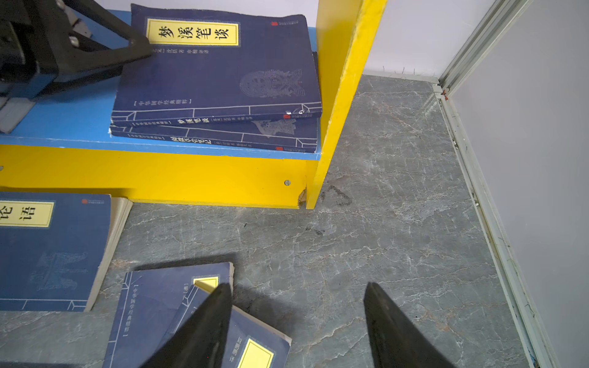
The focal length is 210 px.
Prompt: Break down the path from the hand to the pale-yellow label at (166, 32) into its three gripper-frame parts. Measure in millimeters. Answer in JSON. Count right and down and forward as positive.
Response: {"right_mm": -135, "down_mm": -119, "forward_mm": 188}

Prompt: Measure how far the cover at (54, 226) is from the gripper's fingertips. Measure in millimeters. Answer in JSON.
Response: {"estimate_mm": 357}

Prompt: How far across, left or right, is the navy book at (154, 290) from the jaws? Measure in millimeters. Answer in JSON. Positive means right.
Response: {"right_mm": -175}

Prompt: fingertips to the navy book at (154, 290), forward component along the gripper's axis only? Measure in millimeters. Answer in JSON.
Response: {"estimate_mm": 105}

